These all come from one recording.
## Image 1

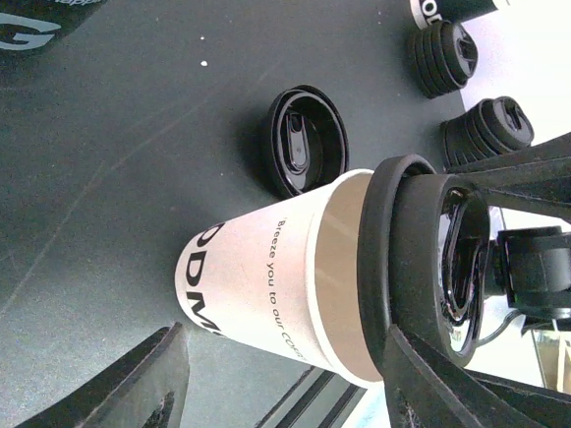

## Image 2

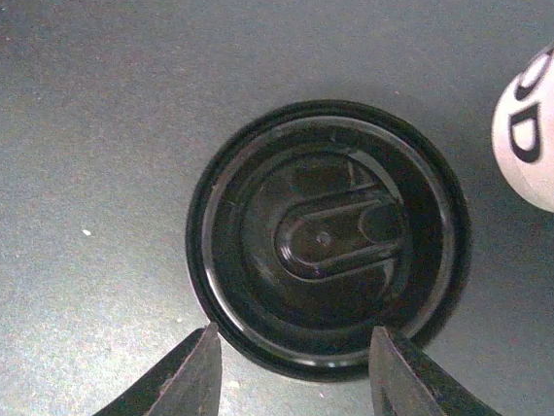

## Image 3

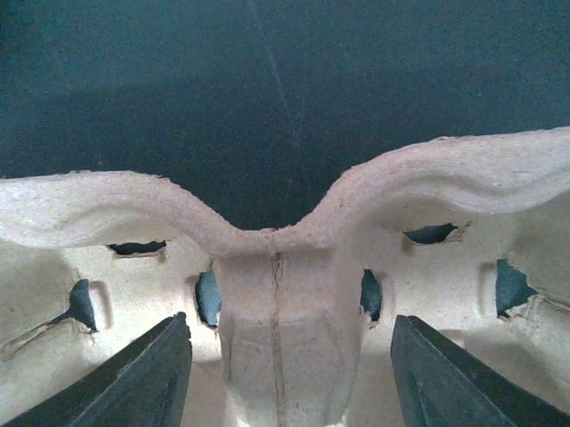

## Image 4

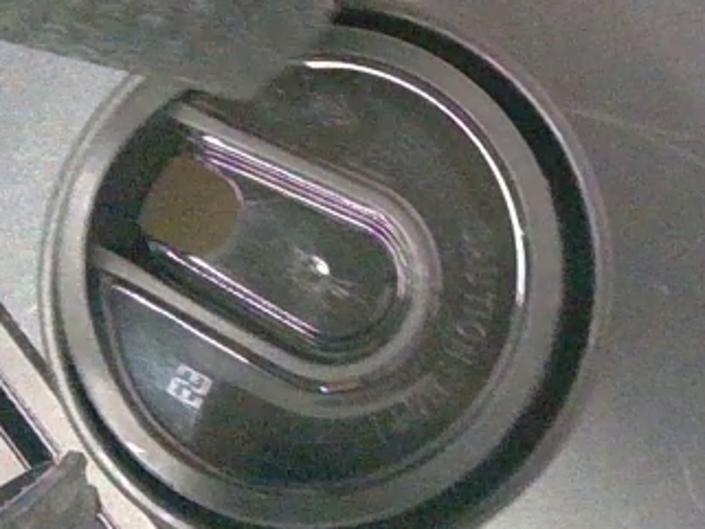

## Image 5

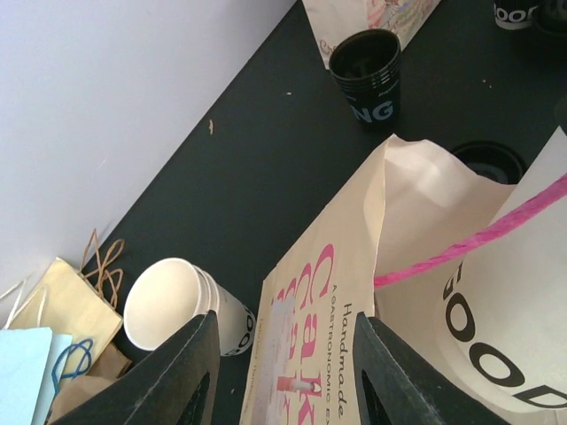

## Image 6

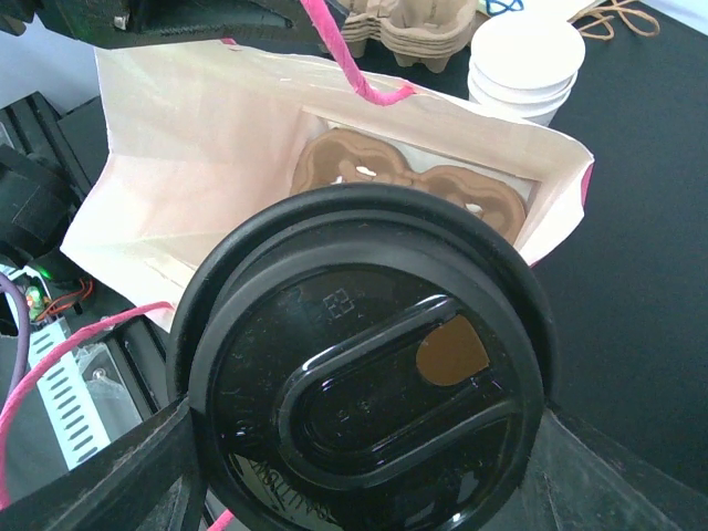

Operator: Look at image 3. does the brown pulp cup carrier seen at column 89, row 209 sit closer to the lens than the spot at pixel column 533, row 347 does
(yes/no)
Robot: yes
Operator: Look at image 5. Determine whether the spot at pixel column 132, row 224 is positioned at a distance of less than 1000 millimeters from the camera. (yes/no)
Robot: yes
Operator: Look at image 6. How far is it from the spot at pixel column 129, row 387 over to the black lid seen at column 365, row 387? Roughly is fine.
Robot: approx. 379 millimeters
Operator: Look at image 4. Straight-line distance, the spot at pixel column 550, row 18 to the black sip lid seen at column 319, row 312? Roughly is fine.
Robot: approx. 153 millimeters
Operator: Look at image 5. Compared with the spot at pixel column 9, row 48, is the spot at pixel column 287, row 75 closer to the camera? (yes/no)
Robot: no
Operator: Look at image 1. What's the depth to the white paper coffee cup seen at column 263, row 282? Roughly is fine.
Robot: approx. 150 millimeters
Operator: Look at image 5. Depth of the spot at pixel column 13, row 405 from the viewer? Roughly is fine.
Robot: approx. 432 millimeters
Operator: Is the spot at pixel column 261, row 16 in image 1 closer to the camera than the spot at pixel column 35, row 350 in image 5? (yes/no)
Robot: yes
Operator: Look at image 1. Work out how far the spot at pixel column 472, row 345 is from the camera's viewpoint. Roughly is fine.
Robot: approx. 147 millimeters
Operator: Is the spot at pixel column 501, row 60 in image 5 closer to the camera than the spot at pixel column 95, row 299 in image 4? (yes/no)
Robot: no
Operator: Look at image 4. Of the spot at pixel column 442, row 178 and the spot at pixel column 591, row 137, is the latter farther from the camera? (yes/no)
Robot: yes
